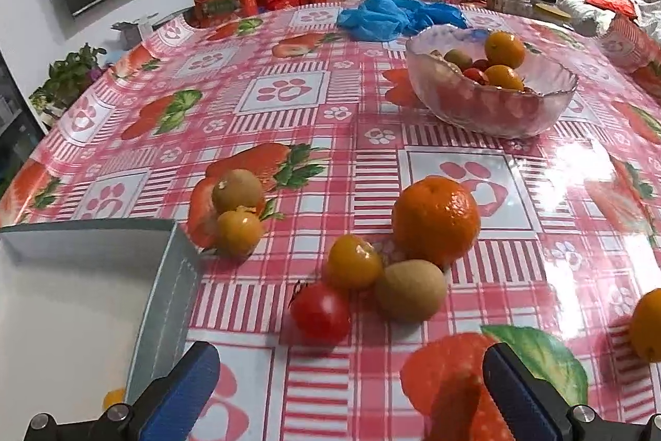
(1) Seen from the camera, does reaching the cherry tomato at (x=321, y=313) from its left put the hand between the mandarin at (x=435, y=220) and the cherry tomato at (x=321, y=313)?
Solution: no
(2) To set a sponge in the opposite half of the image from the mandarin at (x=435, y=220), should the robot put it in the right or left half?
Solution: left
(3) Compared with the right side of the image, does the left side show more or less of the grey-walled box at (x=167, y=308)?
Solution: more
